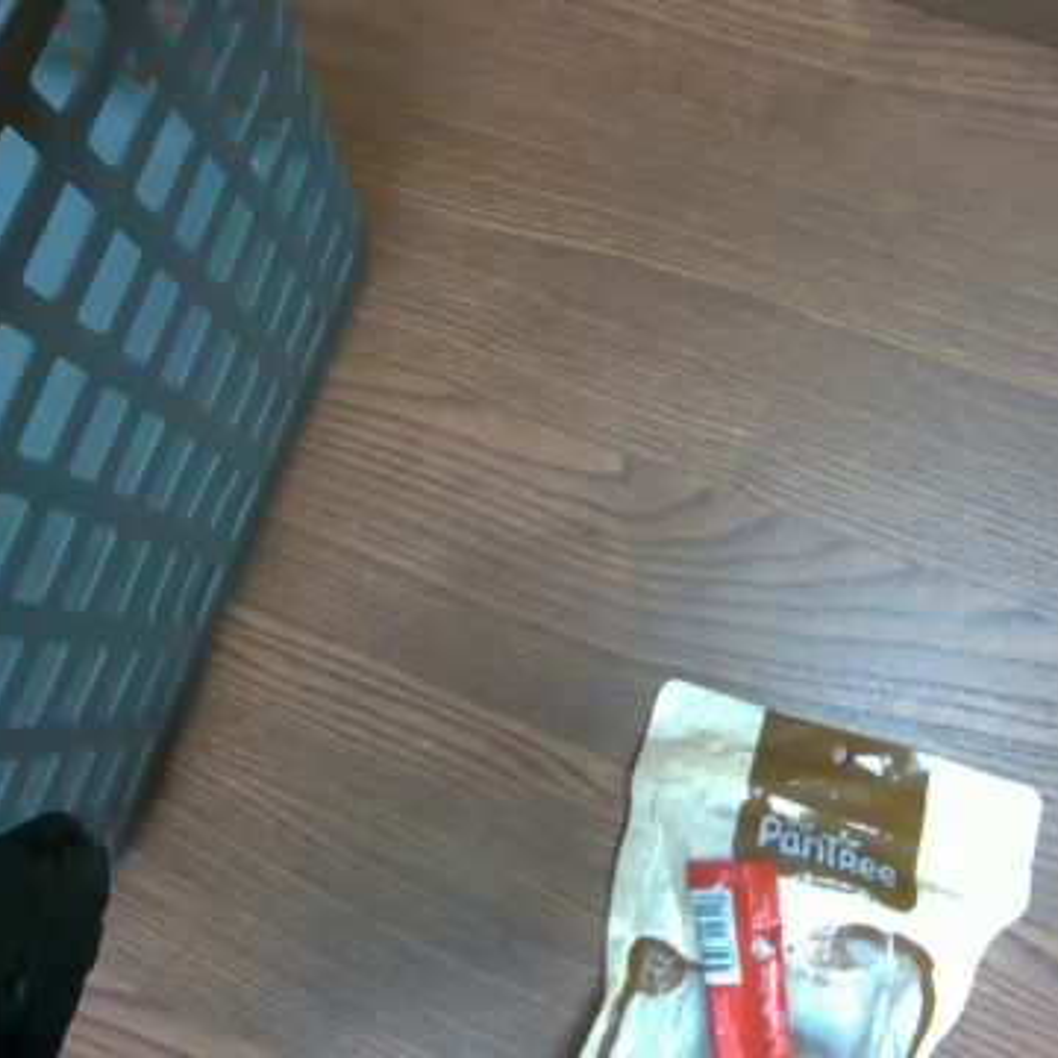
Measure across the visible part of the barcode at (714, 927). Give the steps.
Real size ≈ 3.4 cm
Edge pixels: (710, 888), (721, 981)
Apparent size = sqrt((721 - 710)^2 + (981 - 888)^2) = 94 px
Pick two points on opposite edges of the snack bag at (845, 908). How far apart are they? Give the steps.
Real size ≈ 14.7 cm
Edge pixels: (617, 866), (993, 936)
Apparent size = sqrt((993 - 617)^2 + (936 - 866)^2) = 382 px
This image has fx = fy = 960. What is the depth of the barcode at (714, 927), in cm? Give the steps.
Depth = focal length * real size / apparent size = 960 * 3.4 / 94 = 34.7 cm
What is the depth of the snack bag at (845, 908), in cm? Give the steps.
Depth = focal length * real size / apparent size = 960 * 14.7 / 382 = 36.9 cm
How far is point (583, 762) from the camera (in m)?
0.397
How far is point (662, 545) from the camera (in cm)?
41.2
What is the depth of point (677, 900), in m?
0.374
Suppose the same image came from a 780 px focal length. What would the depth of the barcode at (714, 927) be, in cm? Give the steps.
Depth = focal length * real size / apparent size = 780 * 3.4 / 94 = 28.2 cm
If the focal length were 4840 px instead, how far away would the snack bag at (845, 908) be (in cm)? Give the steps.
Depth = focal length * real size / apparent size = 4840 * 14.7 / 382 = 186.3 cm
